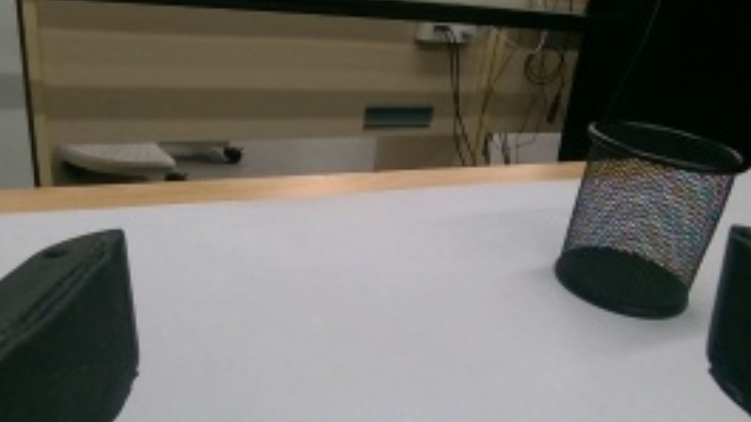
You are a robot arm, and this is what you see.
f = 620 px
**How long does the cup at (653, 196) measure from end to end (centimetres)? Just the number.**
11.9

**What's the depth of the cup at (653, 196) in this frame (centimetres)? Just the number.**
34.2

